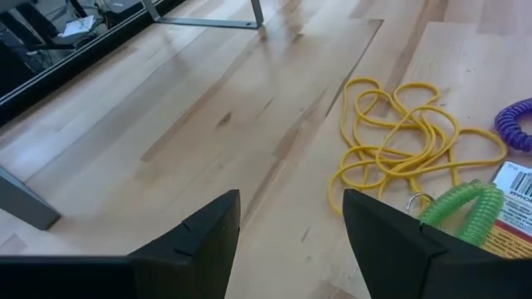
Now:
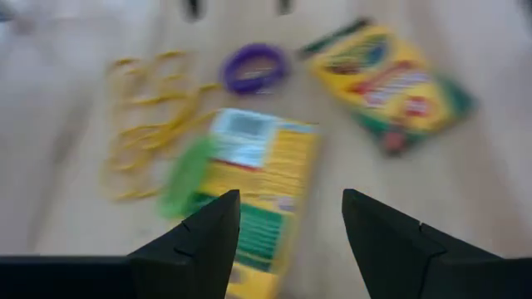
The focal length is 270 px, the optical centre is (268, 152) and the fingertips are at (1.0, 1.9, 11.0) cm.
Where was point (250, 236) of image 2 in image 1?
out of view
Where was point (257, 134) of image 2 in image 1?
out of view
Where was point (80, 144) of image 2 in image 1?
[308, 145]
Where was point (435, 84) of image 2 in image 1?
out of view
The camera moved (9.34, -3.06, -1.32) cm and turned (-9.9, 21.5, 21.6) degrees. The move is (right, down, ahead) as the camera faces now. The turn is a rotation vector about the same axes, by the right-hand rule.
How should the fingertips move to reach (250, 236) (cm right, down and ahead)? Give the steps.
Same point in image 1: out of view, so can't triangulate
Estimated depth ≈ 15.6 cm
Right of the camera = (x - centre x) · depth / focal length = (250 - 268) · 15.6 / 270 = -1.0 cm
Down from the camera = (y - centre y) · depth / focal length = (236 - 152) · 15.6 / 270 = 4.9 cm
From the fingertips = (right, down, depth) - fingertips = (-1.0, 4.9, 15.6) - (1.0, 1.9, 11.0) = (-2.0, 3.0, 4.6) cm
If I closed now, would that point be between the fingertips? no
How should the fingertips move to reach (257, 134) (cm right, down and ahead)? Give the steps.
Same point in image 1: out of view, so can't triangulate
Estimated depth ≈ 18.4 cm
Right of the camera = (x - centre x) · depth / focal length = (257 - 268) · 18.4 / 270 = -0.7 cm
Down from the camera = (y - centre y) · depth / focal length = (134 - 152) · 18.4 / 270 = -1.2 cm
From the fingertips = (right, down, depth) - fingertips = (-0.7, -1.2, 18.4) - (1.0, 1.9, 11.0) = (-1.7, -3.1, 7.4) cm
If I closed now, would that point be between the fingertips? no
